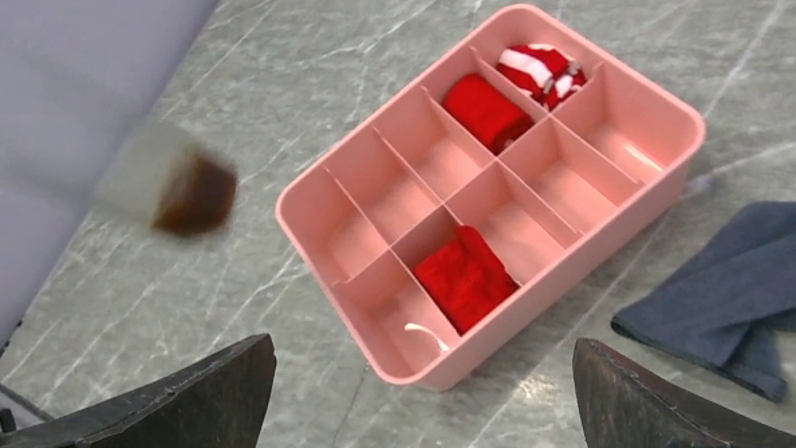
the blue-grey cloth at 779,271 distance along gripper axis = 0.171 m
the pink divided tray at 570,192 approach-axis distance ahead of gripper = 0.294 m
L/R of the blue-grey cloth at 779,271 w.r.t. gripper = right
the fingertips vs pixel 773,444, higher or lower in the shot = higher
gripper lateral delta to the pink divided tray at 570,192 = right: 0.124 m
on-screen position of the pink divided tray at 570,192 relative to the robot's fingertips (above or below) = above
